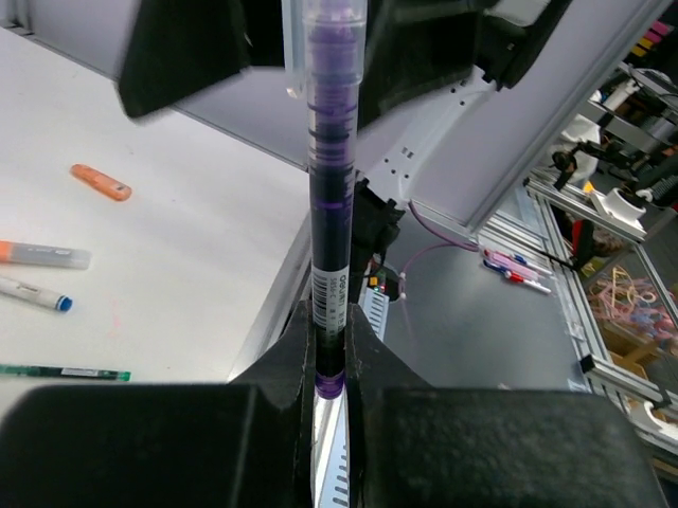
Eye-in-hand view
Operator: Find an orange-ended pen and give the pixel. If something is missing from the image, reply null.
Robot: <42, 254>
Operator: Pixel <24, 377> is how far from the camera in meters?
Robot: 0.375 m
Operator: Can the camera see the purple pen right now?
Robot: Yes
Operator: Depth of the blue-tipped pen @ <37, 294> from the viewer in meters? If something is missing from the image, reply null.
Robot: 0.424 m
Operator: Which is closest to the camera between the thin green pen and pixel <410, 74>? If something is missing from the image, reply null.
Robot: Pixel <410, 74>
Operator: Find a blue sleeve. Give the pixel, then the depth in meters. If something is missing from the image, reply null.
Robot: null
